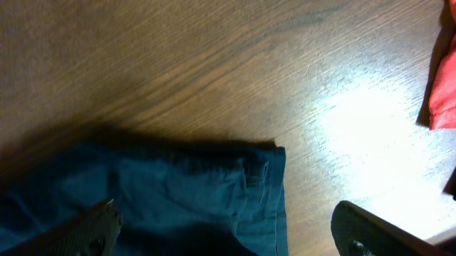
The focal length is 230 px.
Q: Horizontal direction for moving the navy garment at 157,199 to the red garment at 445,93? (left/right)
A: Right
Q: If the navy garment at 157,199 were slid to the red garment at 445,93, which way would it move in the image, down or up?
A: Up
